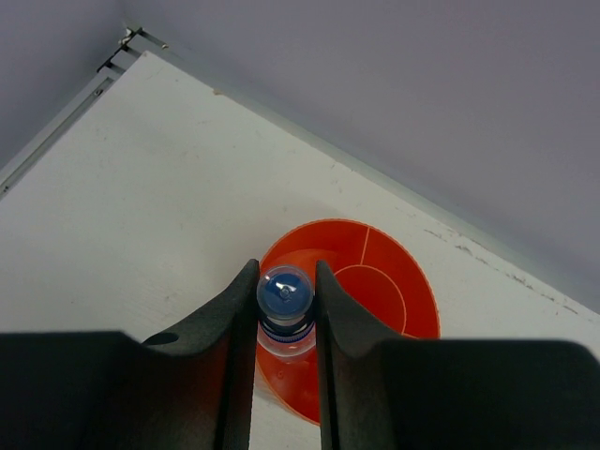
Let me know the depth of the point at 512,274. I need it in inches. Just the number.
16.4

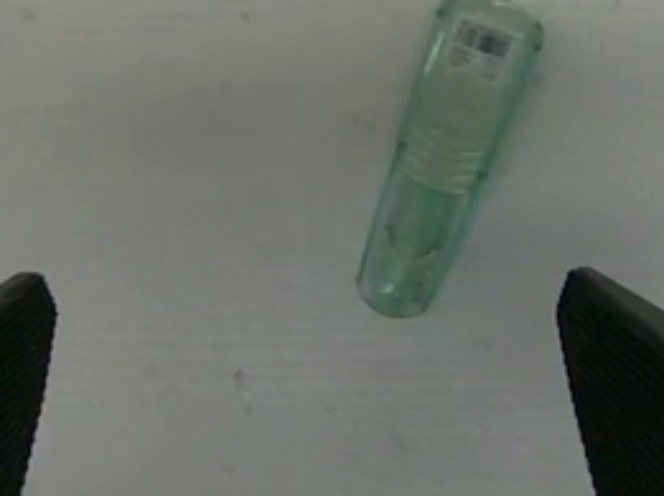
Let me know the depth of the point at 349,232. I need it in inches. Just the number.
10.5

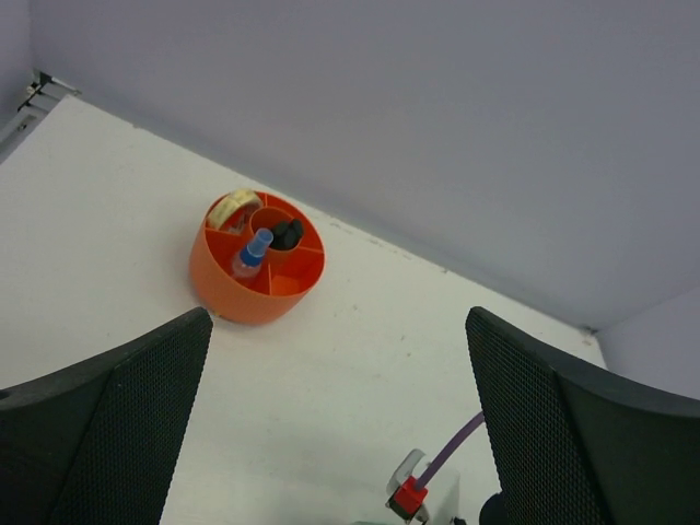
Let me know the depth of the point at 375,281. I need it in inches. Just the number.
27.1

